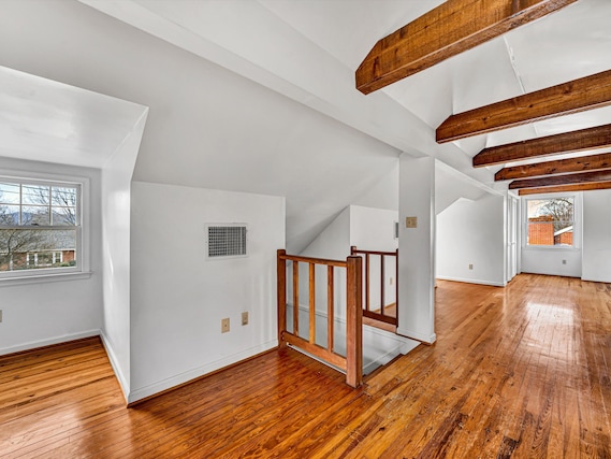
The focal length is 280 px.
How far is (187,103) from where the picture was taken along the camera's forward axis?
1.65 meters

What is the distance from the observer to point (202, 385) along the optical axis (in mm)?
2183

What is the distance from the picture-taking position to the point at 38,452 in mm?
1558

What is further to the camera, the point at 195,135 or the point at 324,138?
the point at 324,138

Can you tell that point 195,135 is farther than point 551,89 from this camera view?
No

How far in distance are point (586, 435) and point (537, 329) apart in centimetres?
206

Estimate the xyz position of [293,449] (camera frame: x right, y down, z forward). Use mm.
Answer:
(-63, 1182, 1525)

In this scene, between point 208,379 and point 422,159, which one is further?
point 422,159

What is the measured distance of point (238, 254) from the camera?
8.37 feet

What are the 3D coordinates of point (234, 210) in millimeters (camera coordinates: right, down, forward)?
(-632, -173, 2530)

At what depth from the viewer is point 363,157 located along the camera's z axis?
2954mm

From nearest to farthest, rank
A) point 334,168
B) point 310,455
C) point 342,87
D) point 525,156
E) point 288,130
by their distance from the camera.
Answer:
point 310,455 < point 342,87 < point 288,130 < point 334,168 < point 525,156

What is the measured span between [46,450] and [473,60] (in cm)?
387

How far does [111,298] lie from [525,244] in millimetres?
8951

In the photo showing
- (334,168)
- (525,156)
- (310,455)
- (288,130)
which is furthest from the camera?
(525,156)

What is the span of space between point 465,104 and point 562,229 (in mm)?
6426

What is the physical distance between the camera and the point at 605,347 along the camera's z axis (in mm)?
2801

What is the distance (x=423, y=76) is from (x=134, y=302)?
9.19 ft

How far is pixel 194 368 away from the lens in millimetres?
2253

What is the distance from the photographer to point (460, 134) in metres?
2.87

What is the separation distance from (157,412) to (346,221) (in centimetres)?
279

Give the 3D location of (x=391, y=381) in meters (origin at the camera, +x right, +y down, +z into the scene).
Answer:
(0.67, 1.18, 2.21)

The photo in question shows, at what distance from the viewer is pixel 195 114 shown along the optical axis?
5.67ft
